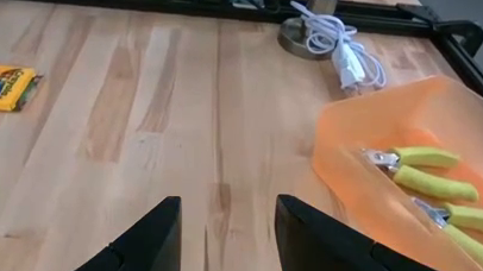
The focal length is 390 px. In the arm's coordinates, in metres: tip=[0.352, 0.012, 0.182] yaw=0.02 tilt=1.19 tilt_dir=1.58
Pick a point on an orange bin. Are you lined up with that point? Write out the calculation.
Orange bin: at (430, 112)
Going straight down, the gripper lands: below the picture
Offset right in the picture ≈ 0.256 m
Offset up in the picture ≈ 0.283 m
Picture right, in the arm's axes = (cos(yaw), sin(yaw)) = (cos(0.02), sin(0.02)) = (1.000, 0.020)
Picture up, in the arm's axes = (-sin(yaw), cos(yaw)) = (-0.020, 1.000)
Move = offset right × picture right + offset up × picture up = 0.256 × (1.000, 0.020) + 0.283 × (-0.020, 1.000) = (0.250, 0.288) m
New position = tip + move = (0.352, 0.012) + (0.250, 0.288) = (0.602, 0.300) m
Distance to move = √(0.250² + 0.288²) = 0.381 m
Lined up (within 0.02 m)? 0.381 ≥ 0.02, so no
